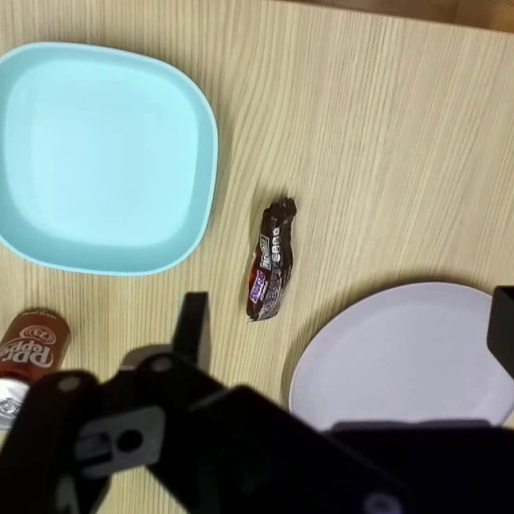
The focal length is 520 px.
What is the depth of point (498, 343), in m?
0.155
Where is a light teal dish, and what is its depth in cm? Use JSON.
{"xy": [96, 138], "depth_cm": 43.3}
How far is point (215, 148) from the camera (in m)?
0.416
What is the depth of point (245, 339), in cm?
53.4
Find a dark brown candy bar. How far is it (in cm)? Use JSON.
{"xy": [271, 266], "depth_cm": 47.3}
